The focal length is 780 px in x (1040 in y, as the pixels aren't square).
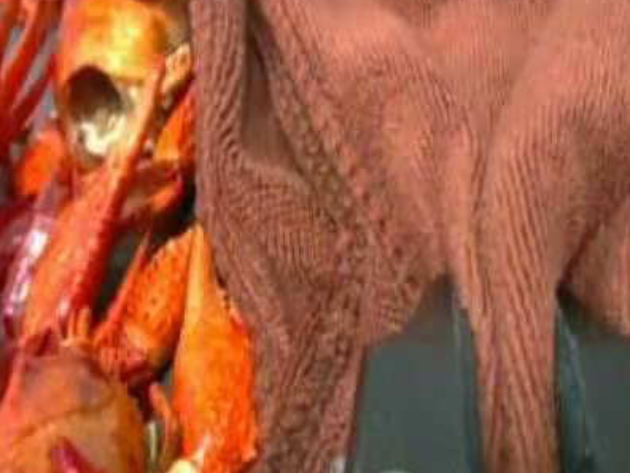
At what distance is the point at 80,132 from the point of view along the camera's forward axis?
0.171m

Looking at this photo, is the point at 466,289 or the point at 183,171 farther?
the point at 183,171

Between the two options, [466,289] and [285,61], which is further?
[285,61]

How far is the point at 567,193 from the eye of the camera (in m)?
0.129

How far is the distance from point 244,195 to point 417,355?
0.055 metres

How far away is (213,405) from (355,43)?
0.194ft

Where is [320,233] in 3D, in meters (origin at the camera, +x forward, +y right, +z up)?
(0.145, 0.002, 0.000)

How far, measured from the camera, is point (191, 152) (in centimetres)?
16.6

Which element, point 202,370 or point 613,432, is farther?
point 202,370

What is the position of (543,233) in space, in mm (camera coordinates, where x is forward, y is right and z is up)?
(125, 38, 0)

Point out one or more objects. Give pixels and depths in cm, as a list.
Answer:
- rust-brown towel [511,88]: 15.2 cm

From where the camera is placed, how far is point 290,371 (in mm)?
136

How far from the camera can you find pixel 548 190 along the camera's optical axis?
0.422 feet

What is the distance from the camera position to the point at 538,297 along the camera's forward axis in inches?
4.67

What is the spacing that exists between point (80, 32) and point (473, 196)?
88 millimetres

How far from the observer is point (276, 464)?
12.7 cm

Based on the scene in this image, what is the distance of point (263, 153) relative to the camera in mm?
154

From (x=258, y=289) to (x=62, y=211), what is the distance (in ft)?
0.143
